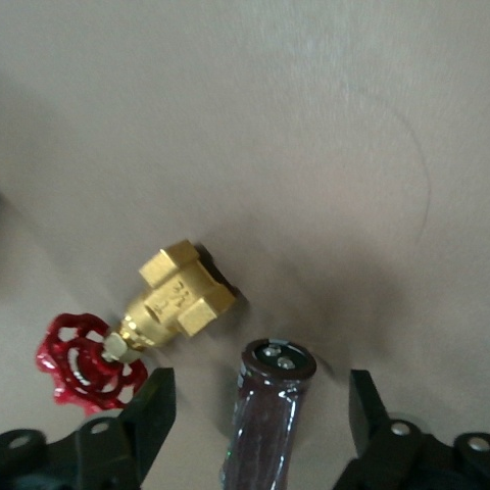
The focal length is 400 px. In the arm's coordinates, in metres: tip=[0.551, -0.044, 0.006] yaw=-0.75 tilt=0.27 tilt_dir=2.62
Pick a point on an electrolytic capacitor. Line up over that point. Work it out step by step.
Electrolytic capacitor: pixel (267, 403)
Spot straight below the gripper: (261, 398)
Offset right in the image: about 0.009 m
Offset up in the image: about 0.010 m
Image right, in the arm's axes = (cos(yaw), sin(yaw)) = (cos(-0.75), sin(-0.75)) = (0.732, -0.682)
Image up, in the arm's axes = (-sin(yaw), cos(yaw)) = (0.682, 0.732)
Move = offset right * image right + offset up * image up = 0.009 * (0.732, -0.682) + 0.010 * (0.682, 0.732) = (0.013, 0.001) m
New position = tip + move = (0.551, -0.044) + (0.013, 0.001) = (0.564, -0.043) m
Distance to move = sqrt(0.013^2 + 0.001^2) = 0.013 m
Already lined up (within 0.02 m)? 0.013 < 0.02, so yes
